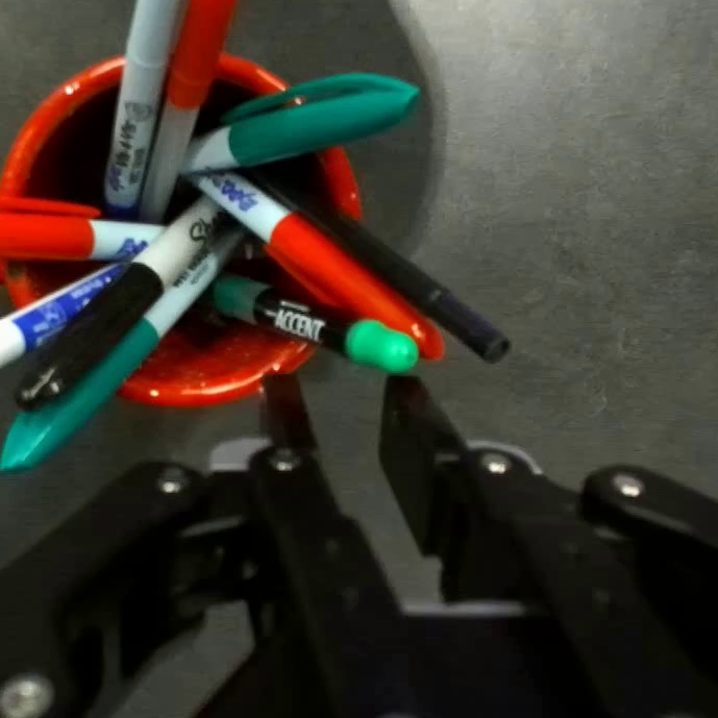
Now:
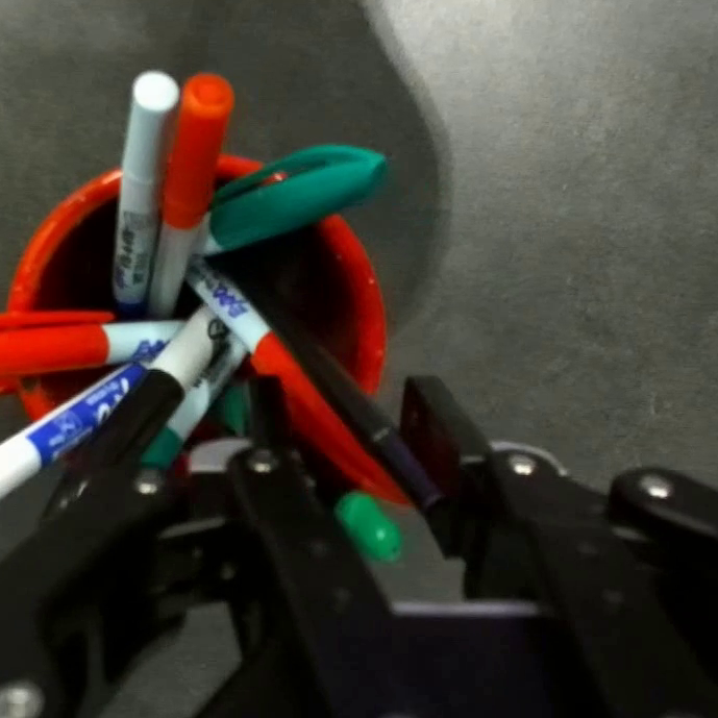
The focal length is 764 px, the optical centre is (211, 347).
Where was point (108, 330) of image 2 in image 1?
[95, 226]
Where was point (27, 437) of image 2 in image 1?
[12, 321]
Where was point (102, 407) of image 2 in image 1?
[86, 301]
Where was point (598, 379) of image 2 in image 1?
[570, 313]
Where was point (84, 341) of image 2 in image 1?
[71, 232]
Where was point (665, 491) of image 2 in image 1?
on the gripper
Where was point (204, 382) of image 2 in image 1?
[184, 283]
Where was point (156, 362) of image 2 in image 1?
[140, 257]
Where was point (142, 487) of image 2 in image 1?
on the gripper
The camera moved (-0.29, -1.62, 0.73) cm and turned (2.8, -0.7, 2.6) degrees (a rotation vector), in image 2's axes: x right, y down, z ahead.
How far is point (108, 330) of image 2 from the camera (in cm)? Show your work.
Same point in image 1: (95, 226)
Lens distortion: small
With the camera's turn undone = (95, 226) rotated by (-2.8, 0.7, -2.6) degrees = (101, 269)
Disparity in y = 269 - 330 = -61 px
Pixels from centre = 269 - 347 = -78 px
Depth = (focal length * move down - pixels from centre * move ahead) / disparity = (764 * (-1.62) - (-78) * 0.73) / (-61) = (-1237.68 - (-56.94)) / (-61) = -1180.74 / (-61) = 19.4 cm
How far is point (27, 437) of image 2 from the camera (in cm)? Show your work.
Same point in image 1: (12, 321)
Lens distortion: small
With the camera's turn undone = (12, 321) rotated by (-2.8, 0.7, -2.6) degrees = (22, 367)
Disparity in y = 367 - 437 = -70 px
Pixels from centre = 367 - 347 = 20 px
Depth = (focal length * move down - pixels from centre * move ahead) / disparity = (764 * (-1.62) - 20 * 0.73) / (-70) = (-1237.68 - 14.6) / (-70) = -1252.28 / (-70) = 17.9 cm
